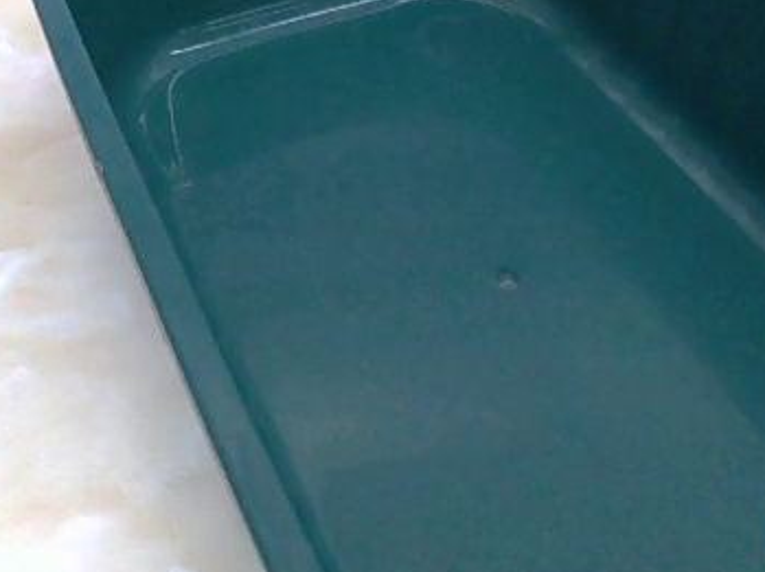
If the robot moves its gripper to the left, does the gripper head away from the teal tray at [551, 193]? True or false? True
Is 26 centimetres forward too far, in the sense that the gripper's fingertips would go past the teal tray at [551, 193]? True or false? True
